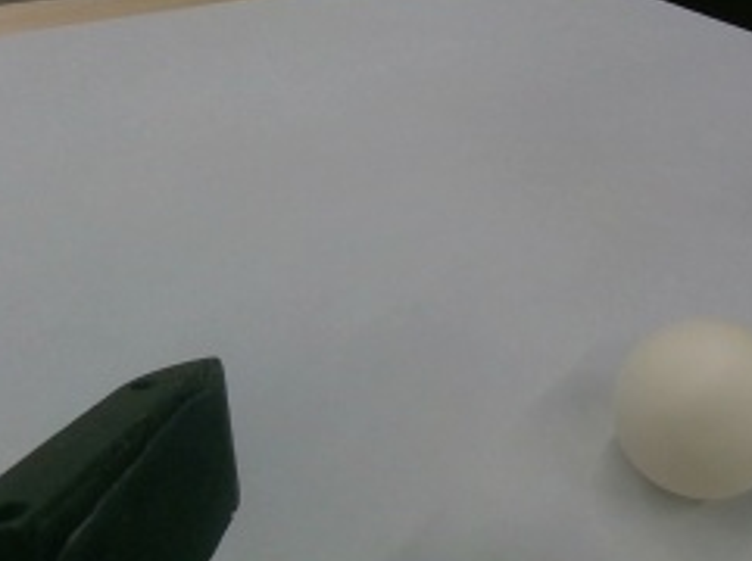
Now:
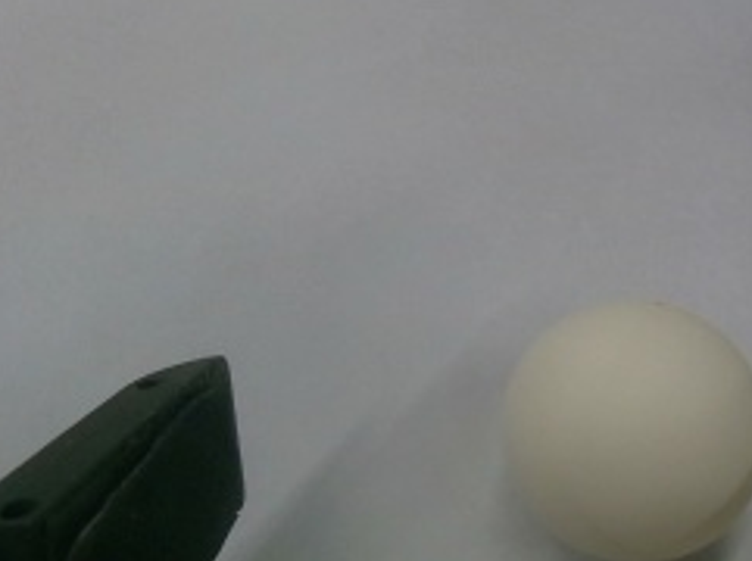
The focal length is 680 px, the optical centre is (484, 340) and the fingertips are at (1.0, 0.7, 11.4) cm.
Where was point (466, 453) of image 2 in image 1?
[575, 436]
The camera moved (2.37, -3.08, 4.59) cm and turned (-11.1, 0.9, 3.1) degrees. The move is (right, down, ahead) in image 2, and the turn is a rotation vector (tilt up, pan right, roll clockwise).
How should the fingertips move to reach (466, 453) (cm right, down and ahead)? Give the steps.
Same point in image 1: (575, 436)
Lens distortion: small
Corrected for the turn = (575, 436) rotated by (11.1, -0.9, -3.1) degrees = (565, 299)
Parallax in y = 299 - 453 = -154 px
Pixels from centre = 299 - 340 = -41 px
Depth = (focal length * move down - pixels from centre * move ahead) / parallax = (680 * (-3.08) - (-41) * 4.59) / (-154) = (-2094.4 - (-188.19)) / (-154) = -1906.21 / (-154) = 12.4 cm
Right of the camera = (x - centre x) * depth / focal length = (466 - 484) * 12.4 / 680 = -0.3 cm
Down from the camera = (y - centre y) * depth / focal length = (453 - 340) * 12.4 / 680 = 2.1 cm
From the fingertips = (right, down, depth) - fingertips = (-0.3, 2.1, 12.4) - (1.0, 0.7, 11.4) = (-1.3, 1.4, 1.0) cm
If I closed now, would that point be between the fingertips? maybe
